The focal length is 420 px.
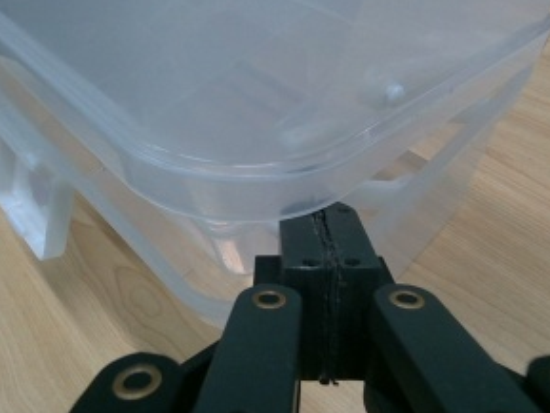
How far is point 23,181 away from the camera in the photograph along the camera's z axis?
8.73 inches

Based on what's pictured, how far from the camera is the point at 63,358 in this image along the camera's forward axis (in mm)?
226

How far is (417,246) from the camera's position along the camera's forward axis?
0.744ft

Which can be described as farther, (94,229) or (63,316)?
(94,229)

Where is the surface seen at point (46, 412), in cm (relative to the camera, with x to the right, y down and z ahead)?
(-11.6, 10.4, 21.0)

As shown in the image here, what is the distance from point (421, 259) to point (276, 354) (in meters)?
0.195

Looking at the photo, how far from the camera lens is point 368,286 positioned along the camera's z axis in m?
0.082

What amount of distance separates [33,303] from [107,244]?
0.054 metres

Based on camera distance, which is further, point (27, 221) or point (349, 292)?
point (27, 221)

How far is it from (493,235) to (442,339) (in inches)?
8.07

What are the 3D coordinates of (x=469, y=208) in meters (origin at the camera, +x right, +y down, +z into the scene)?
(0.119, 0.001, 0.252)

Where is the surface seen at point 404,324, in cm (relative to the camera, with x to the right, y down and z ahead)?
(2.1, 1.9, 6.6)

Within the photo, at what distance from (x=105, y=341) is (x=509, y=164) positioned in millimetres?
271

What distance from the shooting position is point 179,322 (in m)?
0.230

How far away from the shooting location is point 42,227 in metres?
0.203

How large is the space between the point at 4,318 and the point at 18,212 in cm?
7.0

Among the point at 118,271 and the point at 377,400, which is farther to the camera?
the point at 118,271

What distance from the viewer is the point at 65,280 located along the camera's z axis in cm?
25.6

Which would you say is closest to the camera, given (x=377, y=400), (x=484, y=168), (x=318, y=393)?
(x=377, y=400)

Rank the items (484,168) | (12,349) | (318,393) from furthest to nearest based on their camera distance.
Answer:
(484,168), (12,349), (318,393)

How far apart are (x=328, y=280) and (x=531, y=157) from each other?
0.822 feet

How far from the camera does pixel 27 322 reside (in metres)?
0.242

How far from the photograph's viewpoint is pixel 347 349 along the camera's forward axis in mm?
83
